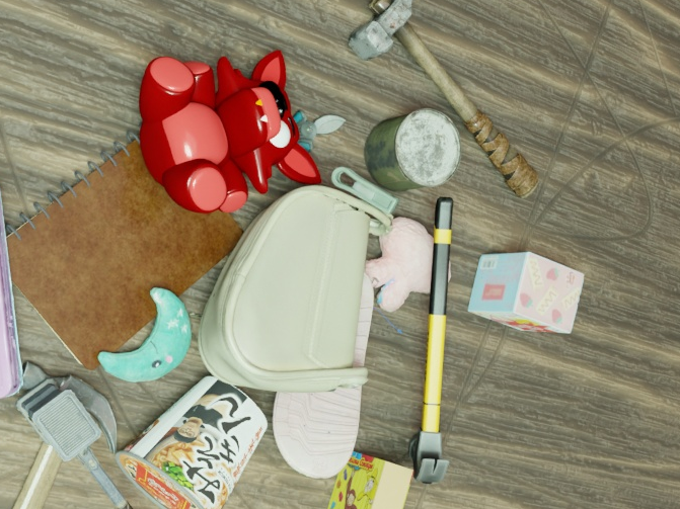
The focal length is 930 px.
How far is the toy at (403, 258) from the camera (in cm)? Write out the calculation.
Endpoints: (397, 216), (397, 310)
True size ≈ 11.1 cm
Size in the image = 310 − 216 = 94 px
Distance = focal length × true size ÷ size in the image = 930 × 11.1 ÷ 94 = 109.8 cm
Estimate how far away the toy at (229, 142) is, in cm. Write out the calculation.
Endpoints: (144, 163), (316, 163)
True size ≈ 17.6 cm
Size in the image = 316 − 144 = 172 px
Distance = focal length × true size ÷ size in the image = 930 × 17.6 ÷ 172 = 95.2 cm
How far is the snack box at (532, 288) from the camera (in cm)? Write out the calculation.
Endpoints: (474, 277), (578, 304)
True size ≈ 13.3 cm
Size in the image = √((578 − 474)² + (304 − 277)²) = 107 px
Distance = focal length × true size ÷ size in the image = 930 × 13.3 ÷ 107 = 115.6 cm
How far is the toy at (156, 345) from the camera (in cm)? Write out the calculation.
Endpoints: (180, 299), (117, 378)
True size ≈ 10.5 cm
Size in the image = √((180 − 117)² + (378 − 299)²) = 101 px
Distance = focal length × true size ÷ size in the image = 930 × 10.5 ÷ 101 = 96.7 cm
